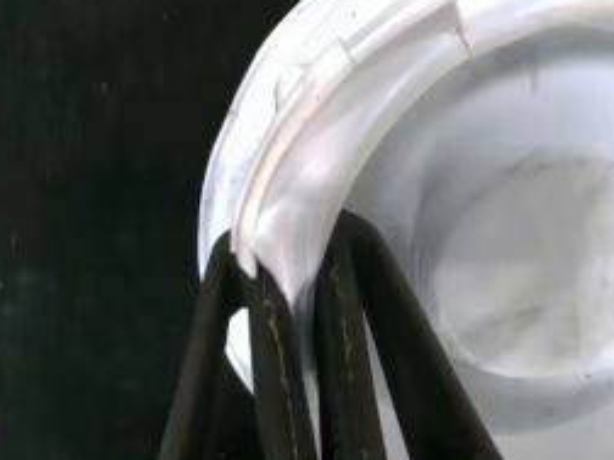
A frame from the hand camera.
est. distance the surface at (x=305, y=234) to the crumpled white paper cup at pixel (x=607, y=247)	5.4 centimeters
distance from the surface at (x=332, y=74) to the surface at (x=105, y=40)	3.6 centimeters
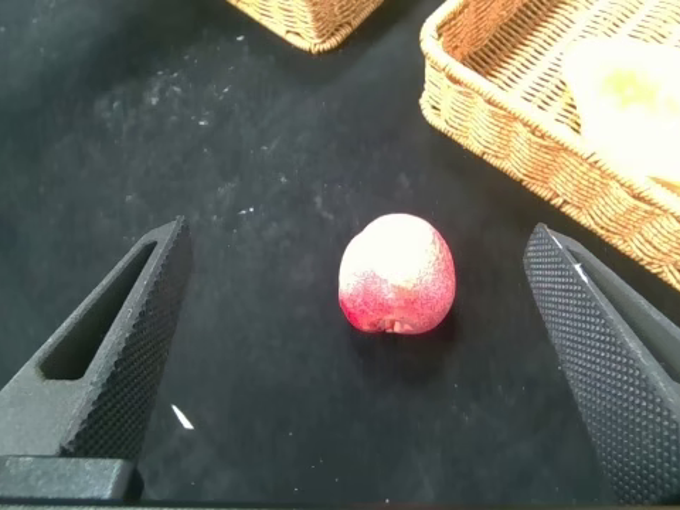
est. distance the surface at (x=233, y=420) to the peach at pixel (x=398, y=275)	14.8 centimeters
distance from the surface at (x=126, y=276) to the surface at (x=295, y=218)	24.0 centimeters
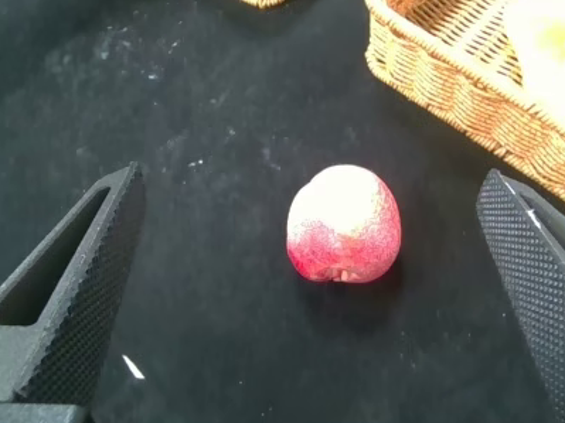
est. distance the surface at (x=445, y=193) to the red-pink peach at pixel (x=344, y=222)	9.9 centimeters
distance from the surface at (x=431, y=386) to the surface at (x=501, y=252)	19.2 centimeters
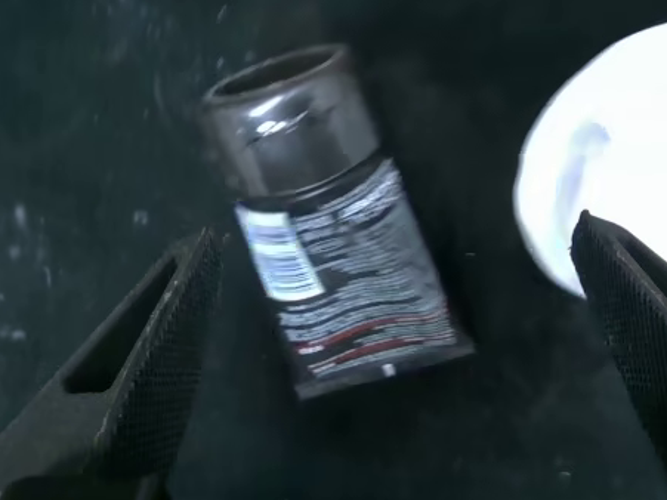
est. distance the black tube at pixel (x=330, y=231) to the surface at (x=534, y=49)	9.1 centimeters
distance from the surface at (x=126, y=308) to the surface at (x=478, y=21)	13.5 centimeters
